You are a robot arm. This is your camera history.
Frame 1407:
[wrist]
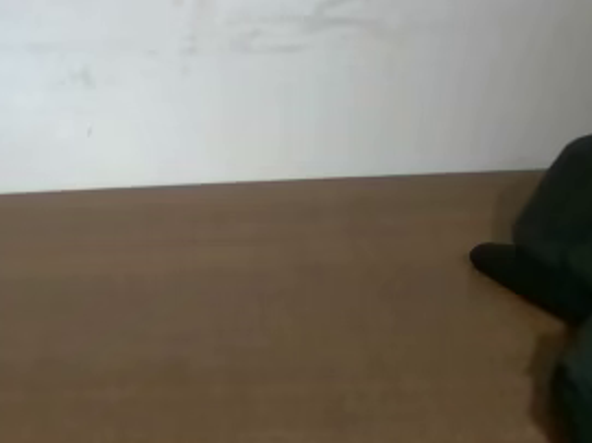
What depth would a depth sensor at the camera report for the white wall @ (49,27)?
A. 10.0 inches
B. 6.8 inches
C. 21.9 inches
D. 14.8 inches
C

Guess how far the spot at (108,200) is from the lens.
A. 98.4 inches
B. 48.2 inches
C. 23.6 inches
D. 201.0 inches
C

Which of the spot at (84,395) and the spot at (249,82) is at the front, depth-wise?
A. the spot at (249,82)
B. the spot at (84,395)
B

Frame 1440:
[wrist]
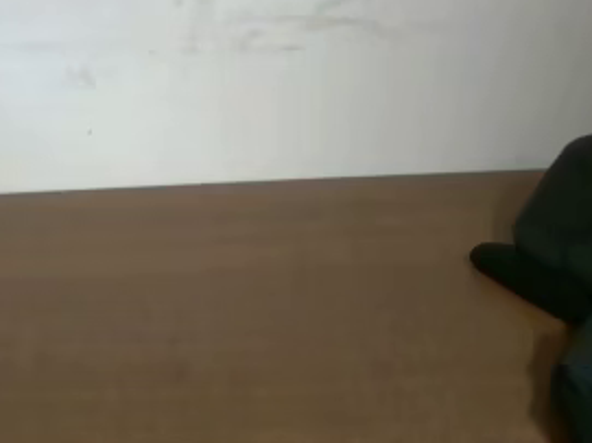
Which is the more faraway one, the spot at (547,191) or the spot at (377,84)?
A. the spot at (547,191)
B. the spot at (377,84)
B

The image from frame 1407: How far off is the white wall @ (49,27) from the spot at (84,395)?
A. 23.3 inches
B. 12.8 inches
B

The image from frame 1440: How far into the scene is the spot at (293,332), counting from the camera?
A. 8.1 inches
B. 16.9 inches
B

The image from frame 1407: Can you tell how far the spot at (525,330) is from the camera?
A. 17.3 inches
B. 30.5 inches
A

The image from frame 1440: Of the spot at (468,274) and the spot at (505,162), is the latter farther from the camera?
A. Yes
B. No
A

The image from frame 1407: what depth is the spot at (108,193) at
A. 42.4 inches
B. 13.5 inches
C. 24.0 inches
C

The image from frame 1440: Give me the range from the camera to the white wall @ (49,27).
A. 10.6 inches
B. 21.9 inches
B

